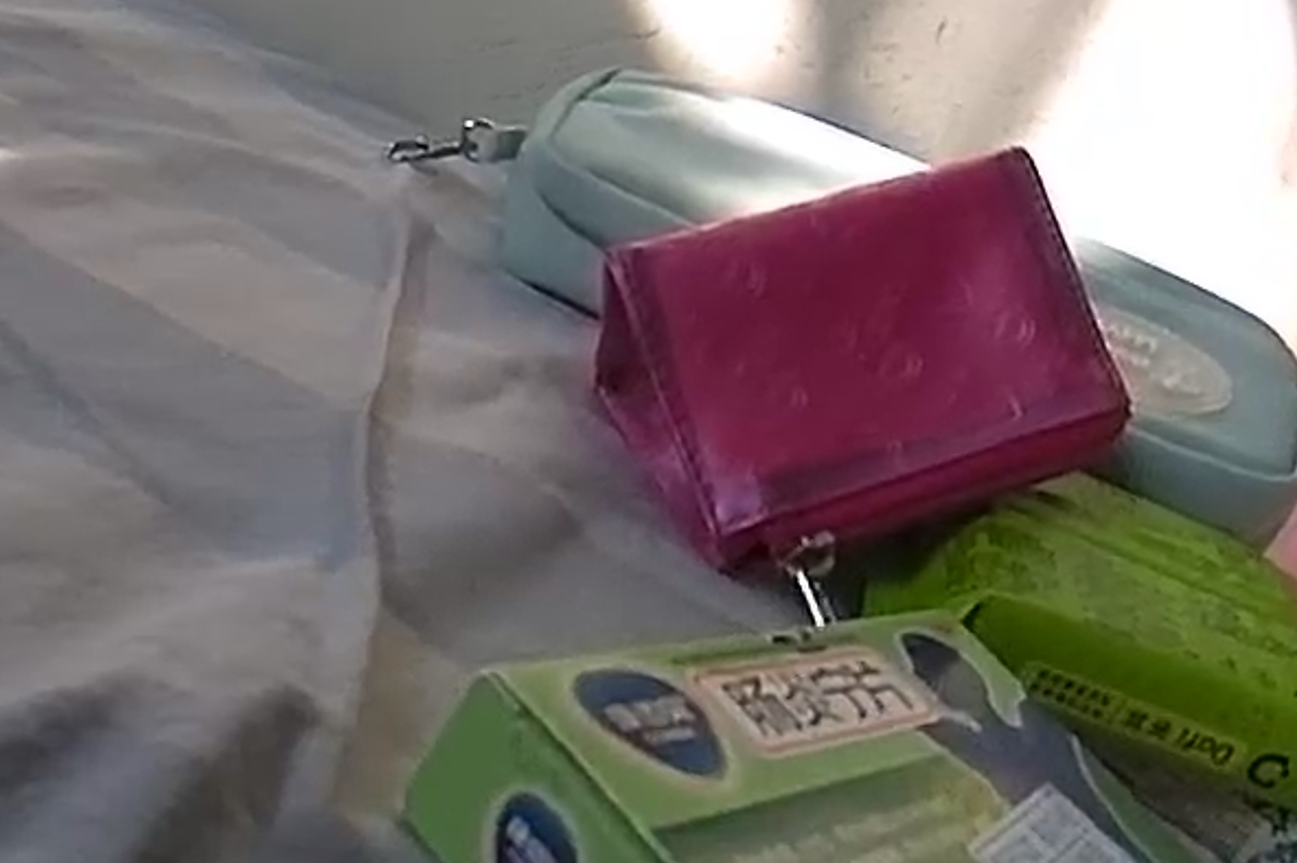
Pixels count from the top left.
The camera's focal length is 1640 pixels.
**Question:** Suppose the picture is rotated 270 degrees counterclockwise. Is the magenta wallet then in the top or bottom half?
[A] bottom [B] top
**Answer:** A

**Question:** If you slide a card upward over the picture from the bottom, which of the magenta wallet or the green packet at column 1144, row 625 disappears sooner?
[A] the magenta wallet [B] the green packet
**Answer:** B

**Question:** Which way in the image should the magenta wallet be dragged so it ends up nearer the green packet at column 1144, row 625, left or right?
[A] left [B] right
**Answer:** B

